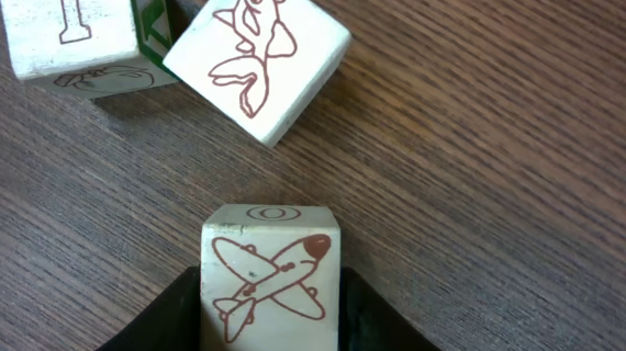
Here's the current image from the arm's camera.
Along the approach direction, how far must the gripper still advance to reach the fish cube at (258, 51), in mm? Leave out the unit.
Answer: 6
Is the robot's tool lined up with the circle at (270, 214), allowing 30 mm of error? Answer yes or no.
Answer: yes
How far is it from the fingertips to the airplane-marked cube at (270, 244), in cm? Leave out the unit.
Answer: 2.3
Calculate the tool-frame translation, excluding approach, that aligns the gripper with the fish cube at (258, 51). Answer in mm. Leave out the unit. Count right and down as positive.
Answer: (-3, -59)
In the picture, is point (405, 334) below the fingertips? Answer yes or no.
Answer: yes
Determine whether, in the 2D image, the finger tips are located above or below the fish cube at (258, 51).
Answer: below
